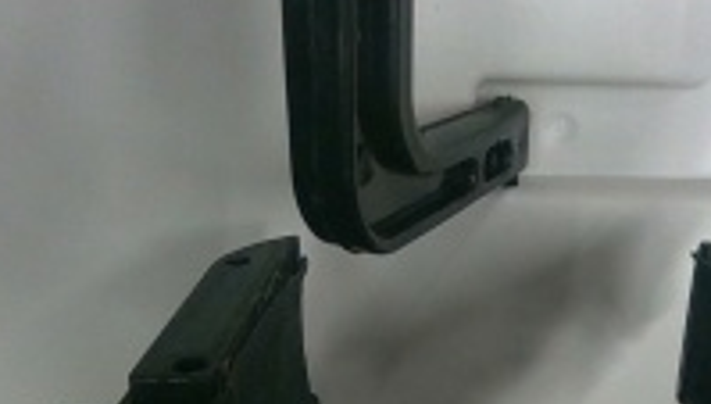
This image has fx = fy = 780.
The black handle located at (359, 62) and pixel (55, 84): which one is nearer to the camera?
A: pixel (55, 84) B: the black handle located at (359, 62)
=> B: the black handle located at (359, 62)
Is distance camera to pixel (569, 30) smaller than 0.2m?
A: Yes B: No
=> A: Yes
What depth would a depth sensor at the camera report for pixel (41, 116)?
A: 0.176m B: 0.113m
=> B: 0.113m
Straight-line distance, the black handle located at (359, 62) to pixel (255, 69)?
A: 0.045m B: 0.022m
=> A: 0.045m
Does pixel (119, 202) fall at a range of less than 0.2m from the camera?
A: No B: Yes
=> B: Yes
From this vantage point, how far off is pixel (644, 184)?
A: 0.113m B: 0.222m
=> A: 0.113m
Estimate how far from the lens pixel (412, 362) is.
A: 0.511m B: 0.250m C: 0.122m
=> C: 0.122m
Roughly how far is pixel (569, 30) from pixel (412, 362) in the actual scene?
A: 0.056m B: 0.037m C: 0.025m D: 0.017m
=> A: 0.056m
